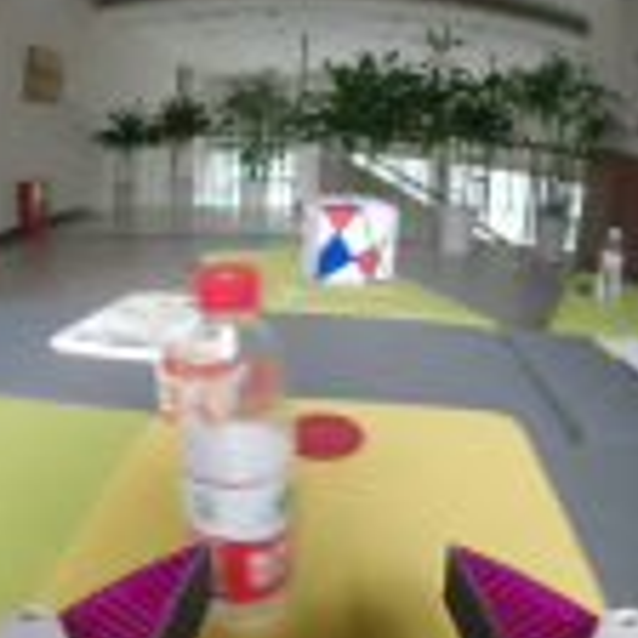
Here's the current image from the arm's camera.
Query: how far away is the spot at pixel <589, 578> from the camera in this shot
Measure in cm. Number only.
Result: 32.4
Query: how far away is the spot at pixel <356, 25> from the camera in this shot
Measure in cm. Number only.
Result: 633.5
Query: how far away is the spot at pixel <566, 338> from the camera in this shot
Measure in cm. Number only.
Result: 101.1
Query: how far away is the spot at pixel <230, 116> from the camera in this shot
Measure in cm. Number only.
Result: 602.8
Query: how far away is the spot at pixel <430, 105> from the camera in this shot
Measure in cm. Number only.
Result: 376.1
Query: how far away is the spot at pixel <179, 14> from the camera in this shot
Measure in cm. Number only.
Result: 559.0
